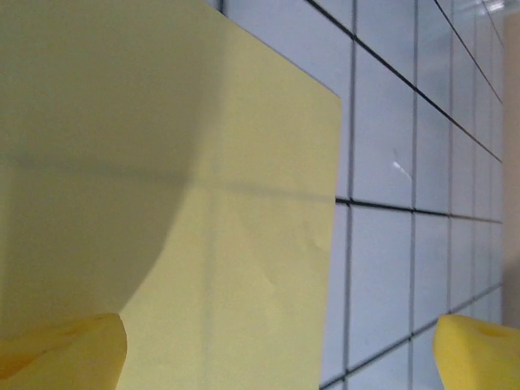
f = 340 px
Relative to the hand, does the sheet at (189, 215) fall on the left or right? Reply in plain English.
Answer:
Relative to the end effector, the sheet at (189, 215) falls on the left.
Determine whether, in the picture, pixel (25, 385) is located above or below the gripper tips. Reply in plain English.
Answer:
In the picture, pixel (25, 385) is below the gripper tips.
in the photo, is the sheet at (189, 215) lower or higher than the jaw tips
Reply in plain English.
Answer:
The sheet at (189, 215) is higher in the photo.
